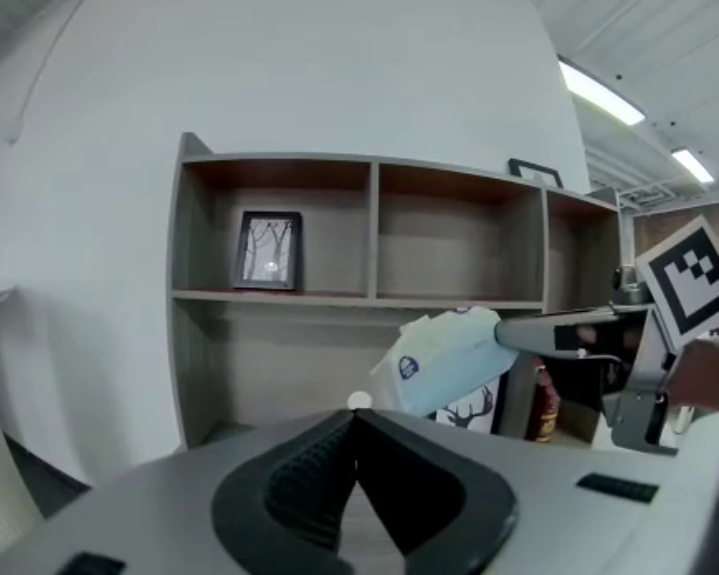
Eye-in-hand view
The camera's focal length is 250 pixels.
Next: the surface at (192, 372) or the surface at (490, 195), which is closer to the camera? surface at (192, 372)
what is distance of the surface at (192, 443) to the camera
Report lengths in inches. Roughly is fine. 14
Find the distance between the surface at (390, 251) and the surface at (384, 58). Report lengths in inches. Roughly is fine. 19
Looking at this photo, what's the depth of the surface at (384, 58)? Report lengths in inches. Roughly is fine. 18
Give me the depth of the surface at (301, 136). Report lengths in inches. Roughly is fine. 18
